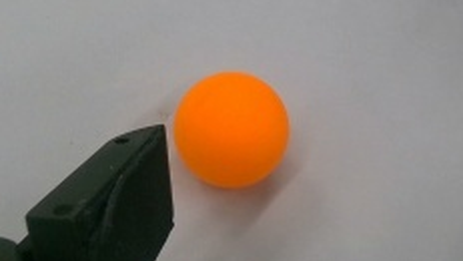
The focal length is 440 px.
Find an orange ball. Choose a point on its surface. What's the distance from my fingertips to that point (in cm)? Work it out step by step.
Where the fingertips would meet: pixel (333, 152), depth ~ 11.2 cm
Orange ball: pixel (231, 119), depth ~ 14.0 cm
Ahead = object depth - fingertip depth = 14.0 - 11.2 = 2.8 cm
Right of the fingertips ~ -3.0 cm
Down from the fingertips ~ -1.0 cm
Total distance = sqrt(ahead**2 + right**2 + down**2) = sqrt(2.8**2 + (-3.0)**2 + (-1.0)**2) = 4.2 cm
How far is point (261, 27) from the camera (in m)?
0.209
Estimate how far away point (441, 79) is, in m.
0.219
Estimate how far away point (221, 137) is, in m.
0.139
